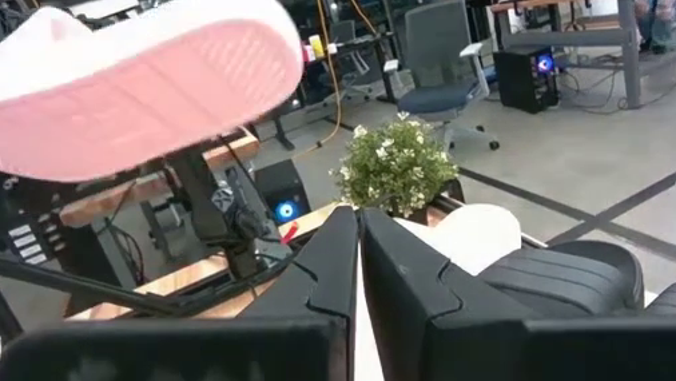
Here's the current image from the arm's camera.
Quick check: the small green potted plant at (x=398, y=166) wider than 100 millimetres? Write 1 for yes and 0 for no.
1
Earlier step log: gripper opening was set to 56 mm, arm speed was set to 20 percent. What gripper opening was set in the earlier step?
The gripper opening was set to 56 mm.
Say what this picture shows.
A wrist-camera view of a dark gripper with its fingers together in a workshop-like office, with a leafy plant ahead and a pink-soled white object close at the upper left.
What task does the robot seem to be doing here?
Possibly reaching toward a tabletop item; unclear
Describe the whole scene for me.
The black gripper fingers point into the scene from the bottom, toward a bushy plant with small white flowers. A large white object with a pink underside fills the upper left, and a black ridged object sits at the right. Behind are an office chair, desks, cables and dark boxy units with glowing blue lights on a grey floor.
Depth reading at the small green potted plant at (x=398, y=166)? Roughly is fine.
Approximately 634 millimetres.
